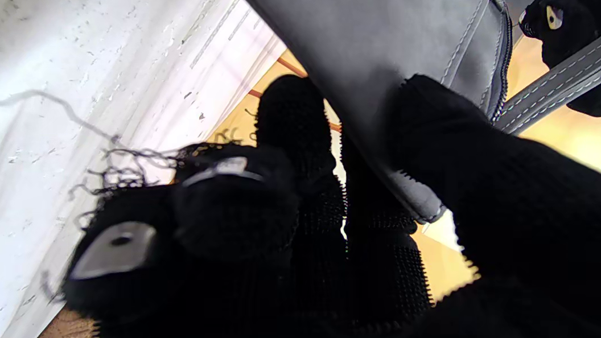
Prompt: What distance separates the spot at pixel <93, 124> from the camera? A rough figure will do.
Response: Its depth is about 0.23 m.

Prompt: Estimate the camera's range to the spot at pixel <287, 99>. A rough figure will do.
Response: About 0.09 m from the camera.

Prompt: Estimate depth: the spot at pixel <33, 246>. A rough figure will do.
Response: 0.28 m or so.

Prompt: Range to the spot at pixel <566, 177>? A rough figure will do.
Response: 0.05 m from the camera.

Prompt: Could you check if the spot at pixel <235, 5> is closer to the camera than 0.68 m?
Response: yes

